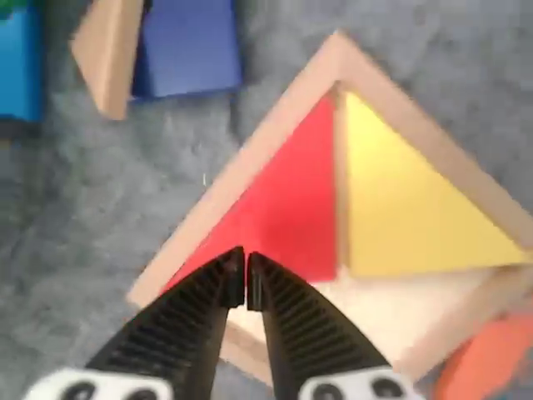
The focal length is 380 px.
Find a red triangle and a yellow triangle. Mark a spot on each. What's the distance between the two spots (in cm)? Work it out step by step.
Red triangle: pixel (281, 218), depth ≈ 13.4 cm
Yellow triangle: pixel (413, 224), depth ≈ 13.6 cm
Offset across the image ≈ 4.7 cm
Depth offset = 13.6 - 13.4 = 0.2 cm
Straight-line distance = √(offset across the image² + depth offset²) = √(4.7² + 0.2²) = 4.7 cm
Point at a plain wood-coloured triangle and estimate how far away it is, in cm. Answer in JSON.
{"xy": [104, 42], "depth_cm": 10.5}
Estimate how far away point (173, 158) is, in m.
0.132
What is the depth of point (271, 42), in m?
0.122
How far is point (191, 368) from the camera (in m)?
0.079
